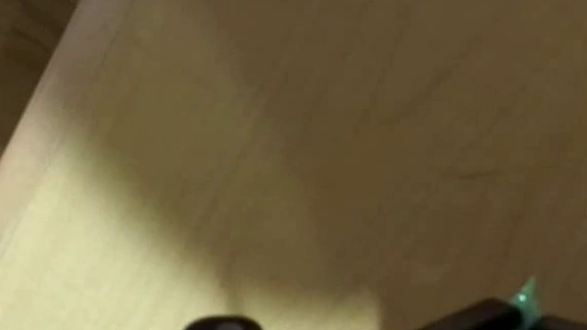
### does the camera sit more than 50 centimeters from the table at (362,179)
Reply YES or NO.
NO.

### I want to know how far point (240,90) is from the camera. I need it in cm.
30.5 centimeters.

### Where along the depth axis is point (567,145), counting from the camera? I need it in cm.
27.5 centimeters.

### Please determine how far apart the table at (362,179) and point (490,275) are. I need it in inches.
2.5 inches.

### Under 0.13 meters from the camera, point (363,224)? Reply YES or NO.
NO.

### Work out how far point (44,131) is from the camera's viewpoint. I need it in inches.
13.0 inches.

